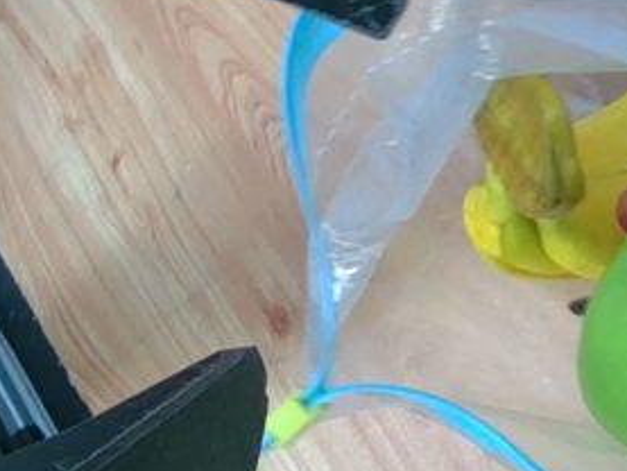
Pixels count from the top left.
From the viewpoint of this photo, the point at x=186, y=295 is 0.51 m away.
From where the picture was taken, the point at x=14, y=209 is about 0.58 m away.
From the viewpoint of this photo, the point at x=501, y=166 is 0.29 m away.
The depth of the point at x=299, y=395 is 0.46 m.
